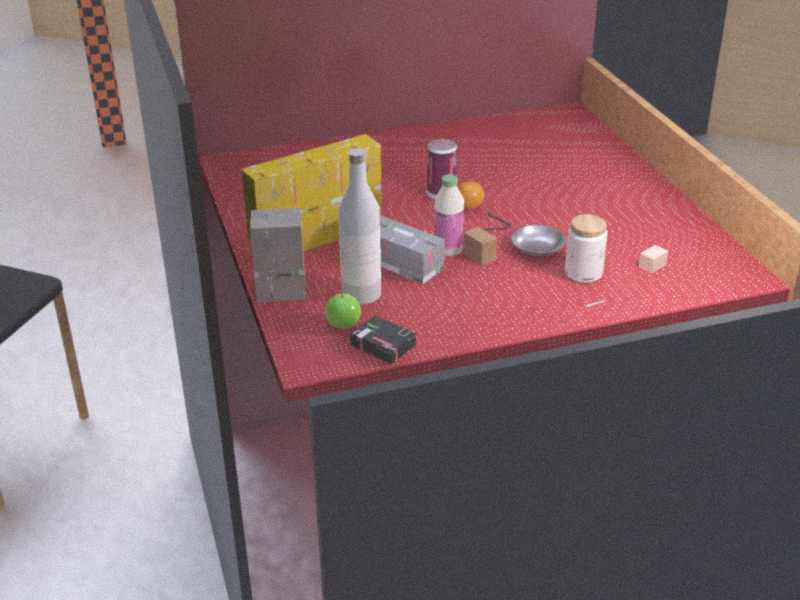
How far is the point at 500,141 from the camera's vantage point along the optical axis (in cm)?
267.0

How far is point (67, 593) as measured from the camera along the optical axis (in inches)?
102.96

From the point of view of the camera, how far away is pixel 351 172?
6.433 ft

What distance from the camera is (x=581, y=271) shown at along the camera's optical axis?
2.12 m

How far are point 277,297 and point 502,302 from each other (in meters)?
0.43

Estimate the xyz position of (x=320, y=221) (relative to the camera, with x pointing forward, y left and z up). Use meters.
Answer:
(2.235, 0.162, 0.160)

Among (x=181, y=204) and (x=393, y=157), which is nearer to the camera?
(x=181, y=204)

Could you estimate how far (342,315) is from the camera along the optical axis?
198.1 centimetres

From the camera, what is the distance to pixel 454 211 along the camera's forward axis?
2173 mm

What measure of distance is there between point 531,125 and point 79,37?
144.03 inches

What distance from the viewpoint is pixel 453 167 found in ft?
7.82

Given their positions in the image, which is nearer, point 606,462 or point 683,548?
point 606,462

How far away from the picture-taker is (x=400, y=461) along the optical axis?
1648mm

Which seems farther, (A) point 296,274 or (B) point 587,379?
(A) point 296,274

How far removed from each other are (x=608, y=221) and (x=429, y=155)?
410mm

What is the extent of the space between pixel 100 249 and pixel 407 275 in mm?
2096

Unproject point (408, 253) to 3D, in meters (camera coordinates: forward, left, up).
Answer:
(2.126, -0.017, 0.090)

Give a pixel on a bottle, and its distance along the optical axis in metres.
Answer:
(359,235), 2.002 metres
